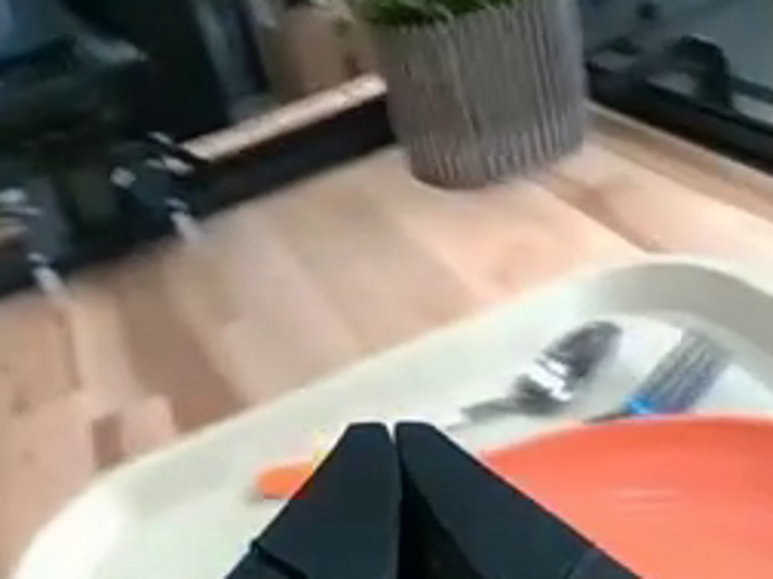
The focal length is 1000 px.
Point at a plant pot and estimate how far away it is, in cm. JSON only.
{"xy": [483, 65], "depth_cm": 64.9}
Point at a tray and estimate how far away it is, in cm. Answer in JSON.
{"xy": [127, 556], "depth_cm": 45.5}
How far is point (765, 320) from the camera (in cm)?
45.0
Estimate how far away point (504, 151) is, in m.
0.681
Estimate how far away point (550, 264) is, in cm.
58.0
